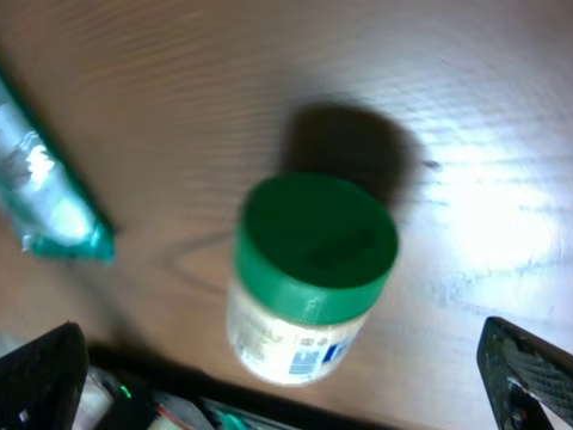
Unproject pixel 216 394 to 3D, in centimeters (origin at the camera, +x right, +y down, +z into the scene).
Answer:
(-7.0, 18.0, 38.6)

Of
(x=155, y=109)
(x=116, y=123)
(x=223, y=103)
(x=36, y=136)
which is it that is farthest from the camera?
(x=36, y=136)

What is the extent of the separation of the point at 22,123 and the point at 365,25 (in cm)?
22.1

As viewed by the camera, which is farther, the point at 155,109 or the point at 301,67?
the point at 155,109

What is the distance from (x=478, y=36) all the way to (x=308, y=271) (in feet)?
0.306

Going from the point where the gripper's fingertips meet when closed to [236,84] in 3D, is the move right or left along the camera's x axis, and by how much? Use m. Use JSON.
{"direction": "left", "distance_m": 0.019}

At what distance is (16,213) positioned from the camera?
314 millimetres

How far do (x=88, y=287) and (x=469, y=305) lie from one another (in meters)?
0.353

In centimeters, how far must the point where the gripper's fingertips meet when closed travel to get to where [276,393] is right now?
28.8

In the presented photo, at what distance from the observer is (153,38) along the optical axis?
0.574ft

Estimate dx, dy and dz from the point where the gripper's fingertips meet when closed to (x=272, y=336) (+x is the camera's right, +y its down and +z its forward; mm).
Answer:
(-2, 11, 51)

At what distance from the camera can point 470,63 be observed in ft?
0.425

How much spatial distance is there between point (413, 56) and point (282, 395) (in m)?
0.311

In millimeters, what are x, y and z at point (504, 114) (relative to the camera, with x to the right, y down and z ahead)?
(75, -35, 134)

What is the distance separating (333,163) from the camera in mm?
176

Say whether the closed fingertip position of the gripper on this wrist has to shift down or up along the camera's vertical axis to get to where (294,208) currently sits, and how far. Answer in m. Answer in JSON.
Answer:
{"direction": "up", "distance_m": 0.037}

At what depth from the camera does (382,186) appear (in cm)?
17.3

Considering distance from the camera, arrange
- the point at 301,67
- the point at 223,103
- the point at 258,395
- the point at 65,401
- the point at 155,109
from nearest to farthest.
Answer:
the point at 65,401, the point at 301,67, the point at 223,103, the point at 155,109, the point at 258,395

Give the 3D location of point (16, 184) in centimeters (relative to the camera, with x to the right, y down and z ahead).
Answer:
(-19.7, -2.2, 27.4)

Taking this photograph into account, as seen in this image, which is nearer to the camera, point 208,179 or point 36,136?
point 208,179

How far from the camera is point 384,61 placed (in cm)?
14.0

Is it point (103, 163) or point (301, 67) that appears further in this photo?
point (103, 163)

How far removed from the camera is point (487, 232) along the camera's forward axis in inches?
6.50

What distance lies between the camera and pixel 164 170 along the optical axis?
228 millimetres

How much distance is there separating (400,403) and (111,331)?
0.328m

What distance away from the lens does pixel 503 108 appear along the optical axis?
13.3 cm

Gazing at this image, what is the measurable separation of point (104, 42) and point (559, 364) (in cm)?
21.4
